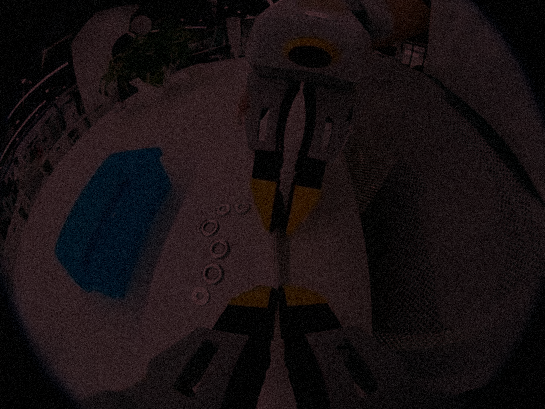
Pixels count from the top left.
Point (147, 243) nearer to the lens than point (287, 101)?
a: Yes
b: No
b
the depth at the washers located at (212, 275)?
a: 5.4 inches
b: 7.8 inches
a
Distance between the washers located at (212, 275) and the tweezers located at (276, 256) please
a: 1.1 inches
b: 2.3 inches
b
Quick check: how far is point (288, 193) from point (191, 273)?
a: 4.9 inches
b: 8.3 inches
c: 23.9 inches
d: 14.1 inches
a
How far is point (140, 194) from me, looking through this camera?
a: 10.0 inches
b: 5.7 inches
b
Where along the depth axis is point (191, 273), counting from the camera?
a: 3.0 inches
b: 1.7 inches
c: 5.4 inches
c
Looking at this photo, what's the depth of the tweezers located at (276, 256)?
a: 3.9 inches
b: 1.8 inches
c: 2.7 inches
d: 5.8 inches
d
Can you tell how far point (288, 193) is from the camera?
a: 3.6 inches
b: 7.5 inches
b
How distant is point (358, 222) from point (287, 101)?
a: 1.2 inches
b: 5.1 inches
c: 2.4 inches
b
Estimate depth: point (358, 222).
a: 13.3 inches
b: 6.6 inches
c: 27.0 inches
b
